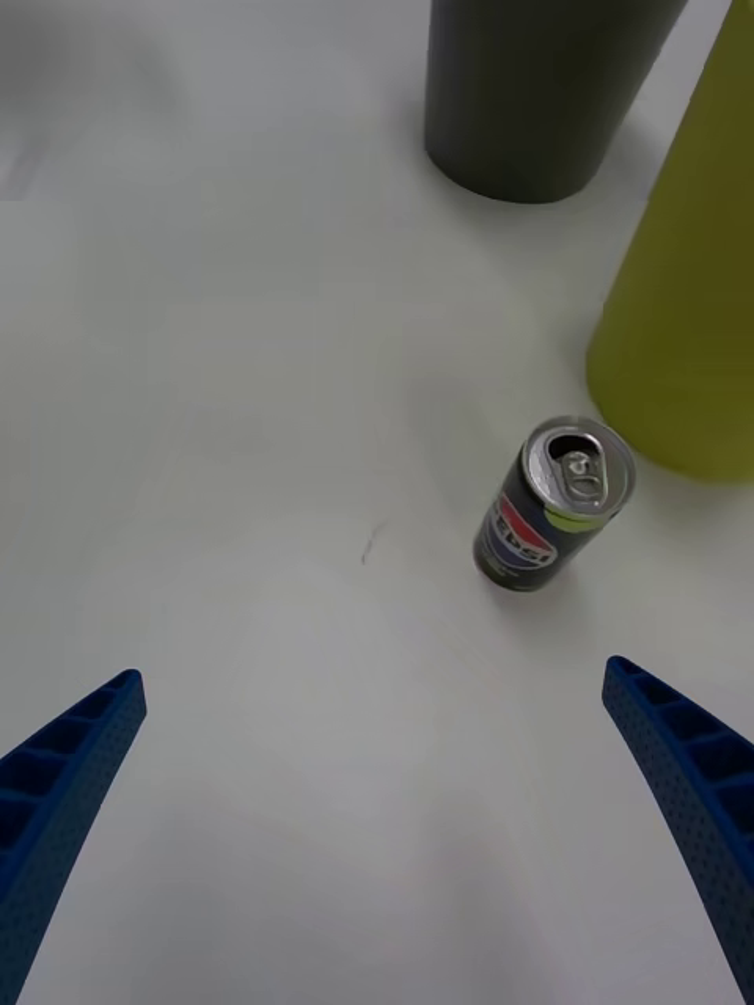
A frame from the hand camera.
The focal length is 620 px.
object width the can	5 cm
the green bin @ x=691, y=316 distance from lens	31 cm
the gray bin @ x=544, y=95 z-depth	42 cm
